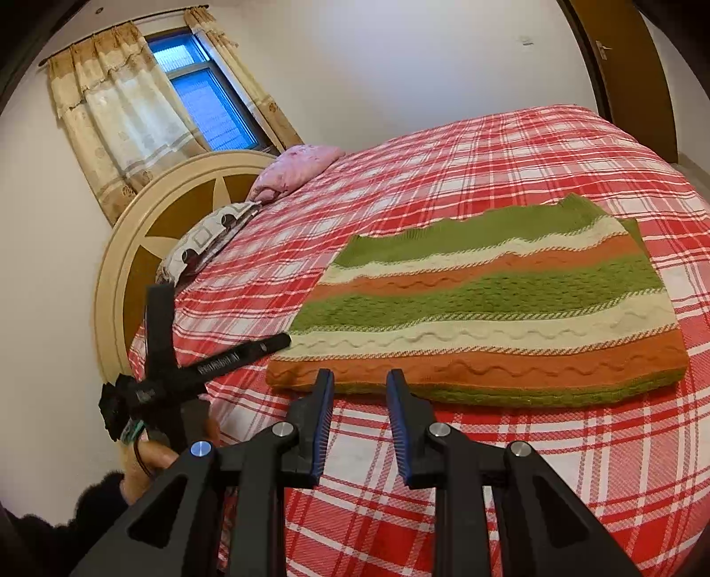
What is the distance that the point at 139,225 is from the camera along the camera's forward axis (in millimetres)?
1049

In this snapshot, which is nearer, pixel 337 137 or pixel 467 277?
pixel 467 277

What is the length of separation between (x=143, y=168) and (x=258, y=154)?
0.826 m

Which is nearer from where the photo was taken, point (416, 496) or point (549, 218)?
point (416, 496)

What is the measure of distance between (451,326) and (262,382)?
0.802 feet

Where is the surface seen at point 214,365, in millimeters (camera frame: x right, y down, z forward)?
(-113, 47, 191)

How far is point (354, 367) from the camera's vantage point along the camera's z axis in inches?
9.98

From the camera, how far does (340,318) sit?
31.1cm

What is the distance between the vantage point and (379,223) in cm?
51.0

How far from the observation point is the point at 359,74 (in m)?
1.613

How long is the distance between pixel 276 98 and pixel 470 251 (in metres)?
2.229

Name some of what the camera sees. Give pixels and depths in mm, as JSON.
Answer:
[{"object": "bed", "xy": [488, 156], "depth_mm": 544}, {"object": "headboard", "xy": [133, 249], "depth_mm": 1038}, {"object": "striped knitted sweater", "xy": [484, 311], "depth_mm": 226}, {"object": "pink pillow", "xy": [295, 171], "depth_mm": 1336}]

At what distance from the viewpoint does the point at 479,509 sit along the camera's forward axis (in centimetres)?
4.3

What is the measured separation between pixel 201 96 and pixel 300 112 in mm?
866

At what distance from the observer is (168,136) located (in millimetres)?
1129

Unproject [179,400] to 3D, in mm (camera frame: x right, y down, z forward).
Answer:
(-140, 75, 173)

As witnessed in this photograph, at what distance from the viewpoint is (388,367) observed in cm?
23.1

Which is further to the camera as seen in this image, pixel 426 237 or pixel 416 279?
pixel 426 237
